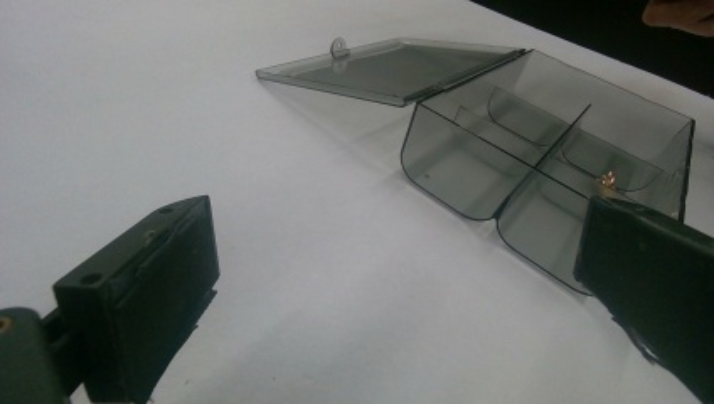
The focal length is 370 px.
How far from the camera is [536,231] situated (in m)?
0.197

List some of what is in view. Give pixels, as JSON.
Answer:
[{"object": "box", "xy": [539, 169]}]

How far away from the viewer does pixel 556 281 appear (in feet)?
0.579

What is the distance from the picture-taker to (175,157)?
18.5 cm

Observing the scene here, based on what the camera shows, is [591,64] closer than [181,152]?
No

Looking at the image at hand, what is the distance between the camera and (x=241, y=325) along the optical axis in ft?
0.423

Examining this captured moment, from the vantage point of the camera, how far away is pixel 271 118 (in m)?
0.229

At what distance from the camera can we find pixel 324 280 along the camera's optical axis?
0.494 feet

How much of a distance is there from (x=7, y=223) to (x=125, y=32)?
191 mm

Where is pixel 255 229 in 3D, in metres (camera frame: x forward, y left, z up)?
(0.162, 0.045, -0.012)

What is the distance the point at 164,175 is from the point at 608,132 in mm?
307

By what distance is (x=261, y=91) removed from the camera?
25.0 centimetres

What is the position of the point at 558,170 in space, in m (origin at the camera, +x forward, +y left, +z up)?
(0.251, -0.139, 0.022)

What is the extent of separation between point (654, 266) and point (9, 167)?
22.6 centimetres

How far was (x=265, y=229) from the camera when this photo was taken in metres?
0.163

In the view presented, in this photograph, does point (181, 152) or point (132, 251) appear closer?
point (132, 251)

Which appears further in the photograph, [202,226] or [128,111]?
[128,111]
